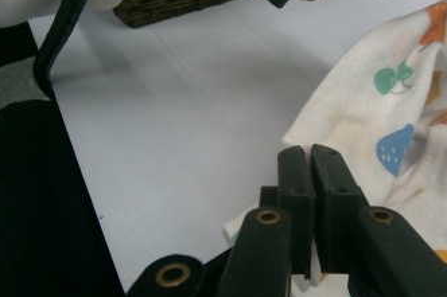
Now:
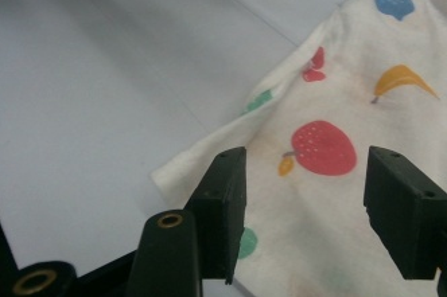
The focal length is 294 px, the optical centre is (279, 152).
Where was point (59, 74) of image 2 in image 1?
[172, 159]
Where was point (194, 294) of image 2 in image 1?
on the gripper
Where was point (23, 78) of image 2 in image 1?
[141, 161]
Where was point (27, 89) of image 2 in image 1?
[145, 172]
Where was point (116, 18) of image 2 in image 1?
[218, 104]
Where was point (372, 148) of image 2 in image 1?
on the gripper
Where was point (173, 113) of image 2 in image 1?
hidden
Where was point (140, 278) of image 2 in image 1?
on the gripper
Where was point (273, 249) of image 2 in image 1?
out of view
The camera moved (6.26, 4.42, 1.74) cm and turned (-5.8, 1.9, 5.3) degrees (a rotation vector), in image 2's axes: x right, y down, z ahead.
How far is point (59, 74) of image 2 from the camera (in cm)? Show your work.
Same point in image 1: (172, 159)
Lens distortion: small
With the camera's turn undone = (172, 159) rotated by (5.8, -1.9, -5.3) degrees = (160, 140)
Parallax in x = 160 - 59 = 101 px
Pixels from centre = 160 - 279 = -119 px
Depth = (focal length * move right - pixels from centre * move ahead) / parallax = (294 * 6.26 - (-119) * 1.74) / 101 = (1840.44 - (-207.06)) / 101 = 2047.5 / 101 = 20.3 cm
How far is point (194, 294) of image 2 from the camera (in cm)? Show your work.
Same point in image 1: it moves with the camera, so can't triangulate
Estimated depth: about 4.8 cm
